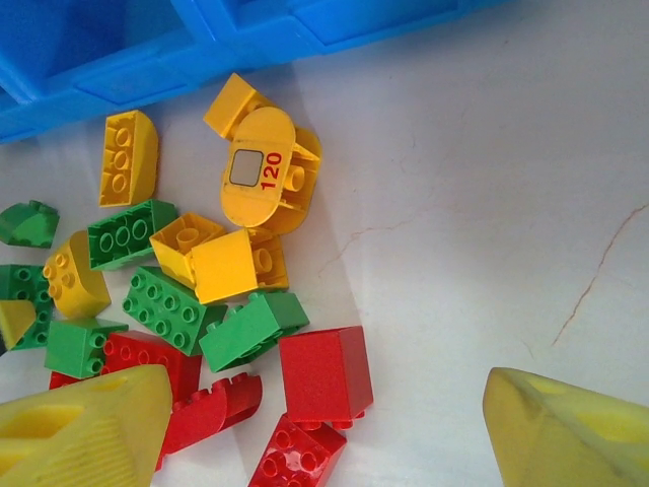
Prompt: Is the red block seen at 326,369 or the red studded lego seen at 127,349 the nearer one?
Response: red block

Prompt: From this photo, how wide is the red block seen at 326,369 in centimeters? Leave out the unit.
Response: 4.2

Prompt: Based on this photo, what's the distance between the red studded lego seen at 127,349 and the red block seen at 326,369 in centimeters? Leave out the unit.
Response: 14.1

